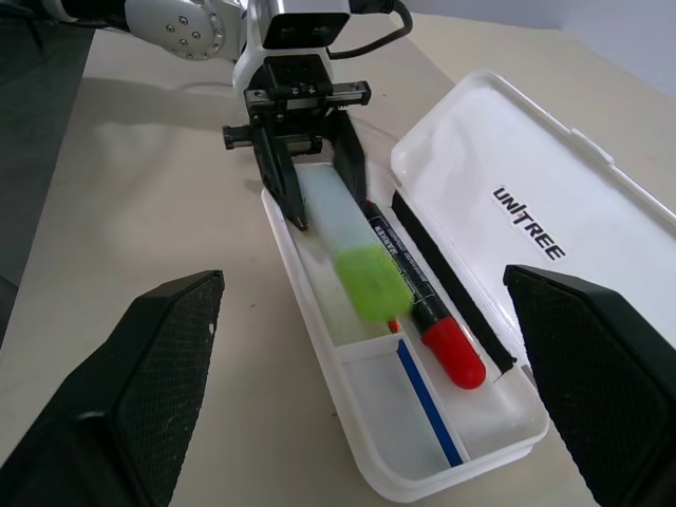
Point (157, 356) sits 6.5 cm from the camera.
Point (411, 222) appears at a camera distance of 25.9 cm.
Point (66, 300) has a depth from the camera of 20.4 cm.
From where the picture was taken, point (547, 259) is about 20.7 cm away.
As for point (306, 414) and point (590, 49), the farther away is point (590, 49).
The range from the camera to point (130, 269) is 22.2 cm.
